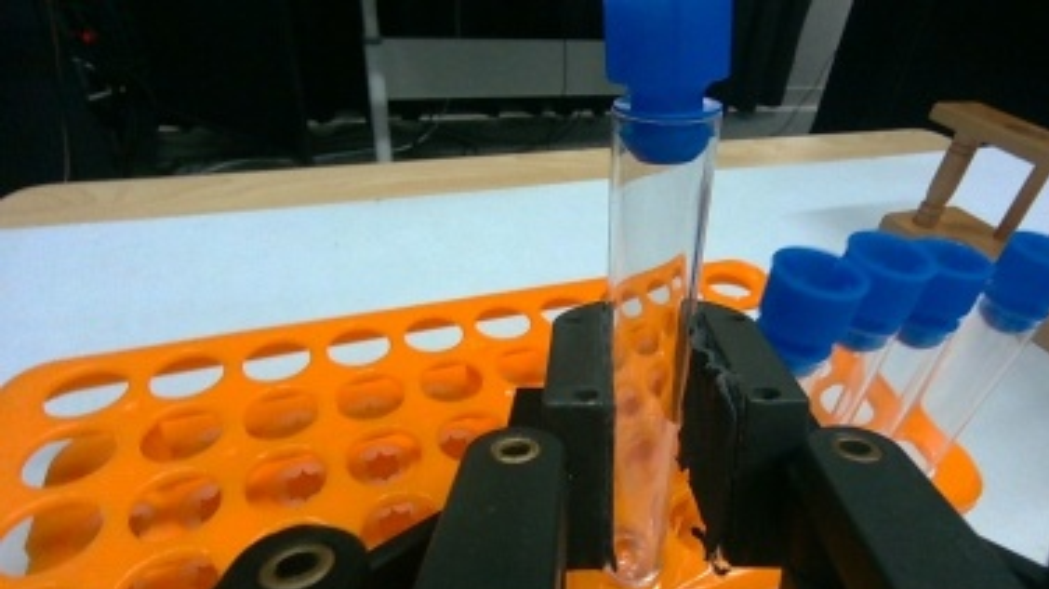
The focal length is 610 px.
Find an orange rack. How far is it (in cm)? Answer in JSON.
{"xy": [191, 445], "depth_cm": 15.6}
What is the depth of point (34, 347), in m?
0.23
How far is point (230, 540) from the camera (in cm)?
13.0
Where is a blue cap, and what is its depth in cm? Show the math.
Position in the image: (816, 288)
Edge pixels: (766, 287), (844, 330)
Apparent size = √((844 - 766)² + (330 - 287)²) = 89 px
True size ≈ 1.5 cm
Depth = focal length · true size / apparent size = 610 · 1.5 / 89 = 10.3 cm
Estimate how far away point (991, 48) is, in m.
1.11
